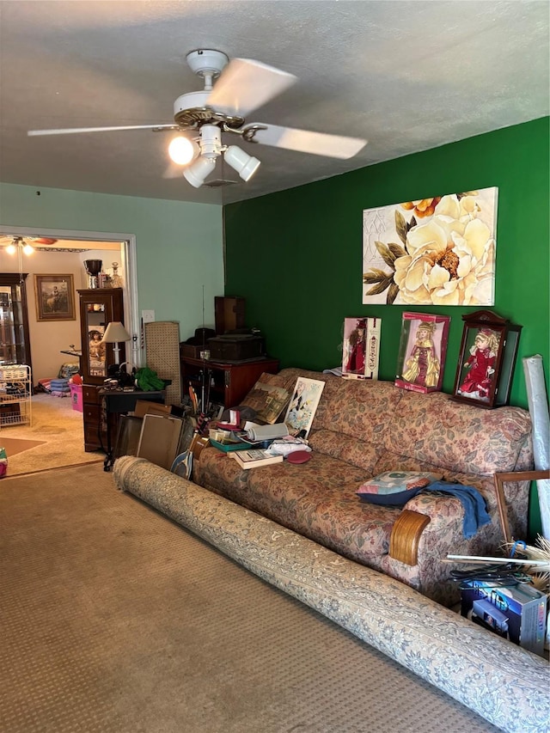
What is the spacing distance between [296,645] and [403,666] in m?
0.43

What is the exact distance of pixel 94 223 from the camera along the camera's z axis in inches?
187

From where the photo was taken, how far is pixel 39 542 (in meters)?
3.09

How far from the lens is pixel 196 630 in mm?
2264

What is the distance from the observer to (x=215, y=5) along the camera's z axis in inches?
67.0

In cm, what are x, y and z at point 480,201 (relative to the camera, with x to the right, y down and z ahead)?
(121, -97, 313)

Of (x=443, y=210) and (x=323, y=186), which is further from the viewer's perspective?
(x=323, y=186)

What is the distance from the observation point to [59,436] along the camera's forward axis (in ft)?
19.5

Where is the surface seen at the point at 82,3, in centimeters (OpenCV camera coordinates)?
(-61, -115, 168)

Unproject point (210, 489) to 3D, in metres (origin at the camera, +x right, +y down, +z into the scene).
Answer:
(-0.45, 0.86, 3.75)

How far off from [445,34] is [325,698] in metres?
2.41

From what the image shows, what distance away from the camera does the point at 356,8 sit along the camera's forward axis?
5.67 ft

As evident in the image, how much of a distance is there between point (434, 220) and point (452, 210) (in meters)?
0.14

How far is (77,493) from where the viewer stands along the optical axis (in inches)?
154

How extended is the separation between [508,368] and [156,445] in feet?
9.07

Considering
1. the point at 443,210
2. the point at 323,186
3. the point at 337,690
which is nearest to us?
the point at 337,690

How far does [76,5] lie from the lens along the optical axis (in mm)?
1700

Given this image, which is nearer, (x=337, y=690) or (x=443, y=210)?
(x=337, y=690)

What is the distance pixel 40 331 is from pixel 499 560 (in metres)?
7.88

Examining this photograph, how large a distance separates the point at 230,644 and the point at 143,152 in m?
2.84

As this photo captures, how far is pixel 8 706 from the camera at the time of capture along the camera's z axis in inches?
72.6

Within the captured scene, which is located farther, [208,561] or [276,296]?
[276,296]

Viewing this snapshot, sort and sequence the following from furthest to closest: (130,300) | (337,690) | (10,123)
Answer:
1. (130,300)
2. (10,123)
3. (337,690)
